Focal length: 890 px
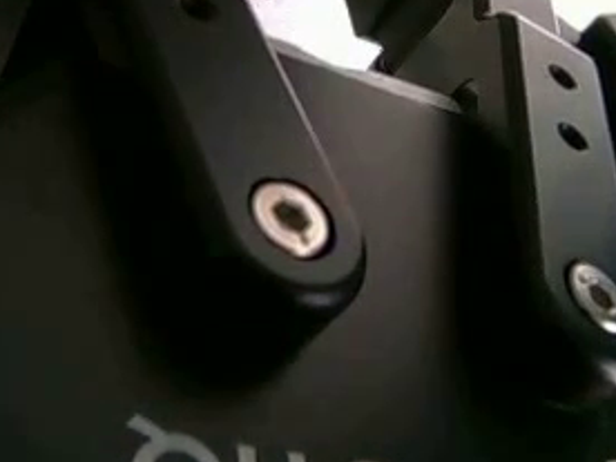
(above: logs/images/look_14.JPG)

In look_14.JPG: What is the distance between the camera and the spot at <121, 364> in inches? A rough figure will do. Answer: 3
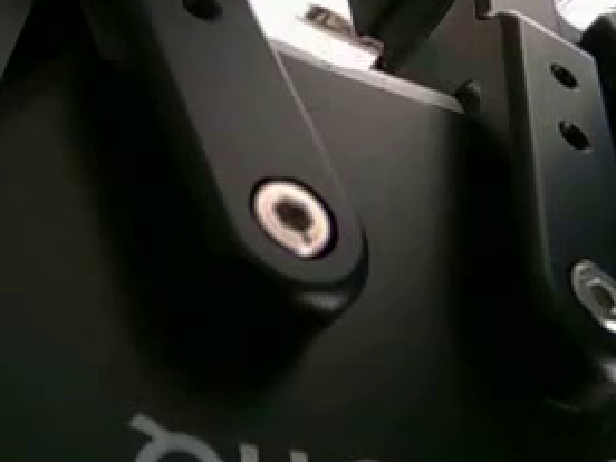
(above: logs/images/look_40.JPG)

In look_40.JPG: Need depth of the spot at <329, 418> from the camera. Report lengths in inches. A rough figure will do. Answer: 3
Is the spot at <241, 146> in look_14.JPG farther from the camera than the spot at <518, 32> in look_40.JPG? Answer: no
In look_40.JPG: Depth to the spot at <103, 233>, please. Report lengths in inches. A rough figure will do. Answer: 3
